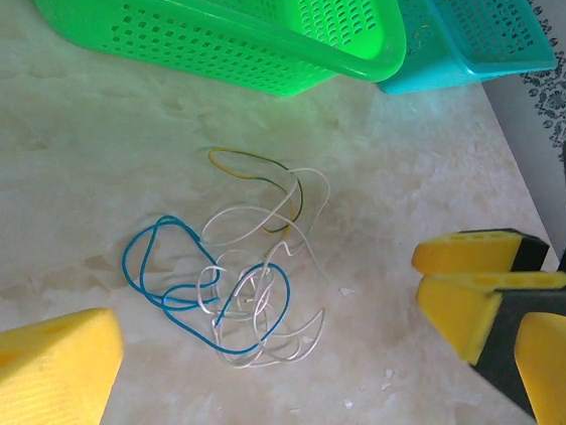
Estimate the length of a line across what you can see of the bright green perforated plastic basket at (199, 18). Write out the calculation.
Real size ≈ 23.8 cm
Opposite edges: (46, 18), (400, 18)
Apparent size = 400 − 46 = 354 px
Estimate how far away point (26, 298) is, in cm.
18.4
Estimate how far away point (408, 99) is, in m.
0.475
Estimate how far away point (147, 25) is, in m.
0.210
